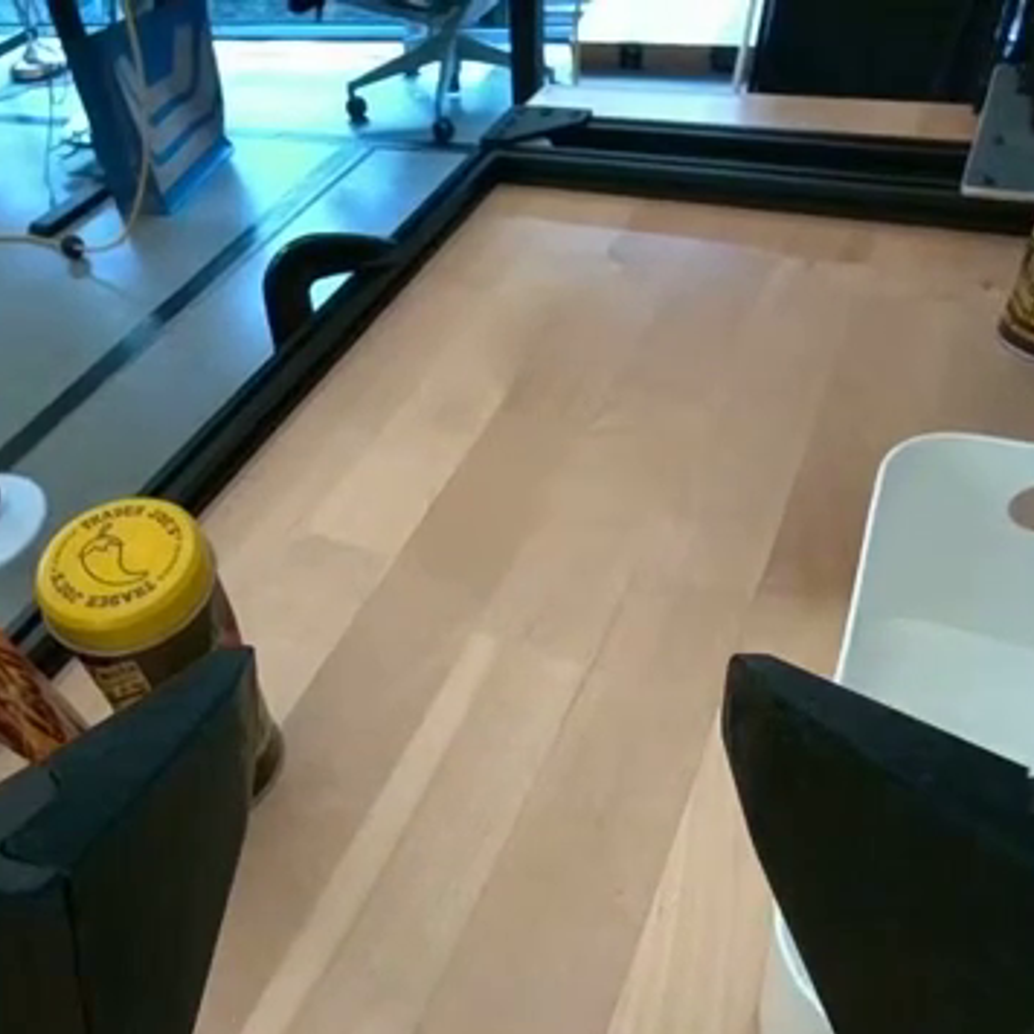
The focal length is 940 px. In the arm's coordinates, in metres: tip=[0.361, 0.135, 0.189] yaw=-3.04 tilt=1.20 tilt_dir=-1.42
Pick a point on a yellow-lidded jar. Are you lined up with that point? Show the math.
Yellow-lidded jar: pixel (132, 593)
Where the gripper would land, going straight down: below the image
Offset right in the image ≈ -0.090 m
Offset up in the image ≈ 0.110 m
Image right, in the arm's axes = (cos(yaw), sin(yaw)) = (cos(-3.04), sin(-3.04)) = (-0.995, -0.101)
Image up, in the arm's axes = (-sin(yaw), cos(yaw)) = (0.101, -0.995)
Move = offset right * image right + offset up * image up = -0.090 * (-0.995, -0.101) + 0.110 * (0.101, -0.995) = (0.101, -0.100) m
Target = tip + move = (0.361, 0.135) + (0.101, -0.100) = (0.462, 0.035) m
Length of the move = sqrt(0.101^2 + (-0.100)^2) = 0.142 m
Lined up (within 0.02 m)? 0.142 >= 0.02, so no
